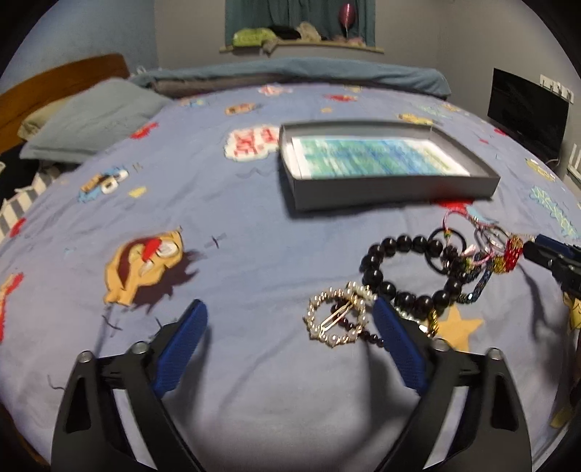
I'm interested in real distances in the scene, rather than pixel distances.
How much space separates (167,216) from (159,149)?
250mm

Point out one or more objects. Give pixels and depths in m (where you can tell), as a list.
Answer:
- shallow grey box [385, 196]: 0.209 m
- dark screen [526, 113]
- grey pillow [90, 120]
- black bead bracelet [399, 269]

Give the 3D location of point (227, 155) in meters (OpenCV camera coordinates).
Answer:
(-0.095, -0.128, 0.317)

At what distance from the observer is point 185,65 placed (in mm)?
1525

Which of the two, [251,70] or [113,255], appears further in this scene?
[251,70]

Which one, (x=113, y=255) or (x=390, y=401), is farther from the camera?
(x=113, y=255)

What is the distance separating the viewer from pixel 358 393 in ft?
0.323

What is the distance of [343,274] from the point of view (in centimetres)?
16.0

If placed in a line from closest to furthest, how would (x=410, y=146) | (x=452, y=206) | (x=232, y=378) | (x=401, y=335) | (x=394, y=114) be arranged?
(x=401, y=335), (x=232, y=378), (x=452, y=206), (x=410, y=146), (x=394, y=114)

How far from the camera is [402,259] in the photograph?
0.166 m

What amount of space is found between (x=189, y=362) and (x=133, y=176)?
1.076 feet

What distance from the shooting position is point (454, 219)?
0.194 meters

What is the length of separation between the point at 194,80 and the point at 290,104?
2.266 feet

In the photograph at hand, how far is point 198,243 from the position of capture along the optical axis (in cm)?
19.0

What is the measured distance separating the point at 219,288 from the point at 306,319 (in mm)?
66

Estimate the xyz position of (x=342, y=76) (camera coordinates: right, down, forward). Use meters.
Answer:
(0.263, -0.824, 0.890)

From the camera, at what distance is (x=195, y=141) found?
0.383m

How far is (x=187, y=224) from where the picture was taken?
0.211 metres
